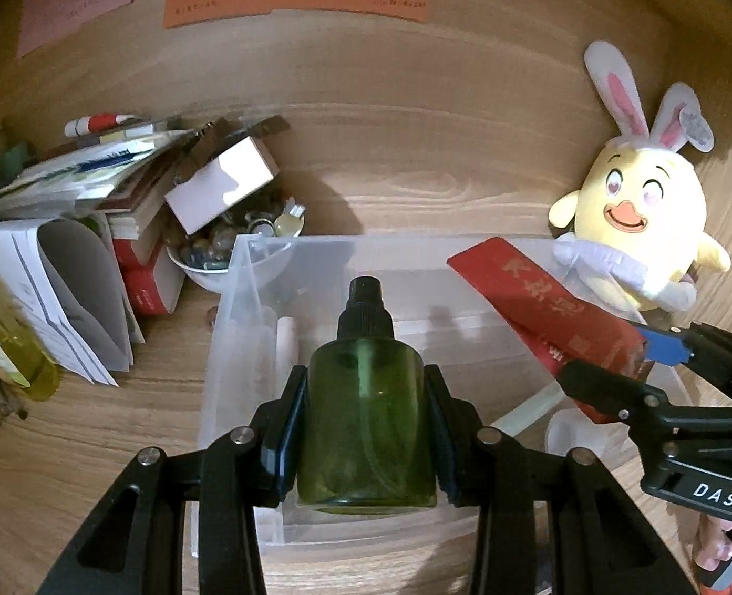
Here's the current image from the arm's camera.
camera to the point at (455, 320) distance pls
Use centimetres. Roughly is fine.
25 centimetres.

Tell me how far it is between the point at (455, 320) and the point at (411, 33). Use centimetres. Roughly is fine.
24 centimetres.

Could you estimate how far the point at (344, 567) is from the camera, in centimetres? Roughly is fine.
12 centimetres.

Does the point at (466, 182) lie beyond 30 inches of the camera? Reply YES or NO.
NO.

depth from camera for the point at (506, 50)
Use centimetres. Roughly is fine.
20 centimetres.

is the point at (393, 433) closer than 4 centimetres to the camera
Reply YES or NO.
NO.

